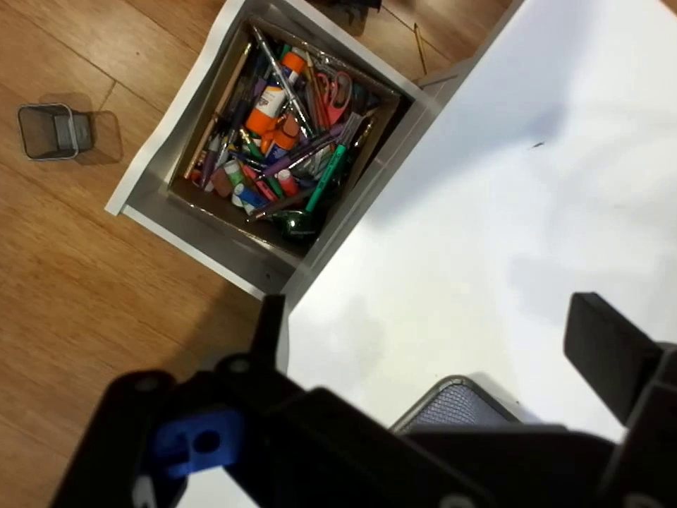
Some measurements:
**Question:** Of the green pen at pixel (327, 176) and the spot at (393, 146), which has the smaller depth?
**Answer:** spot at (393, 146)

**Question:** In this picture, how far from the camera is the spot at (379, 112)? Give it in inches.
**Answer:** 25.5

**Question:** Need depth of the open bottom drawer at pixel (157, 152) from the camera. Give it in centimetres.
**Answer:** 59.3

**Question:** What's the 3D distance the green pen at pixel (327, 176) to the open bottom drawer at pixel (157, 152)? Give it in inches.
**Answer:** 8.1

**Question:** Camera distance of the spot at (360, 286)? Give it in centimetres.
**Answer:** 35.7

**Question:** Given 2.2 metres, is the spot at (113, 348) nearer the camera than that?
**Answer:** yes

